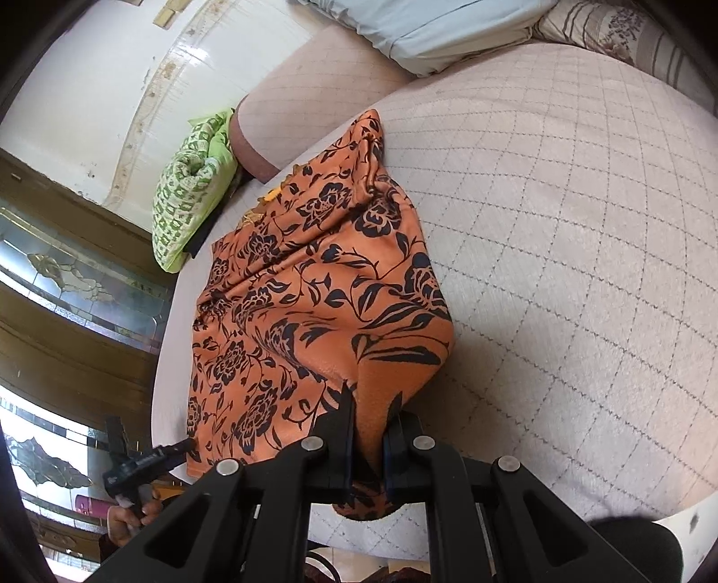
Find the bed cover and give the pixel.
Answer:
[560, 268]

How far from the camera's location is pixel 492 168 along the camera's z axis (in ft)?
0.679

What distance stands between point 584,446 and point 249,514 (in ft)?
0.519

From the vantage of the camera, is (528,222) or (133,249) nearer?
(528,222)

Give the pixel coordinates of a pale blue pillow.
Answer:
[426, 27]

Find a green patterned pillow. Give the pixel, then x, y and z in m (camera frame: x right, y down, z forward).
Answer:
[188,197], at (-0.451, -0.306, 0.559)

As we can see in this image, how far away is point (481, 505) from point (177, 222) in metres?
0.873

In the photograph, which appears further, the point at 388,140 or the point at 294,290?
the point at 388,140

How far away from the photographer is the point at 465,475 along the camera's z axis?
0.203 ft

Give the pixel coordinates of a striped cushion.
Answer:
[628, 32]

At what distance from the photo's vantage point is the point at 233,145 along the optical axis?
0.586 m

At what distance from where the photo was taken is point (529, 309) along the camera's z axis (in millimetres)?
151

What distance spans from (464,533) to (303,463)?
0.047 metres

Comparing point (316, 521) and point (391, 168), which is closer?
point (316, 521)

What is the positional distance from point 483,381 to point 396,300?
0.084m

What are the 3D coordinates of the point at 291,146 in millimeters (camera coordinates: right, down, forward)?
(-176, -414, 567)

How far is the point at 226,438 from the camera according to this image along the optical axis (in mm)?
277

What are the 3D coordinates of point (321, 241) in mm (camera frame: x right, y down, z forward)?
(-47, -85, 302)

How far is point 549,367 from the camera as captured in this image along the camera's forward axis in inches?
5.17

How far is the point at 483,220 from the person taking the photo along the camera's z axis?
0.646ft

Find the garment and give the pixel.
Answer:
[313, 292]

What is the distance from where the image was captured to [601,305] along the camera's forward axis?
0.119m
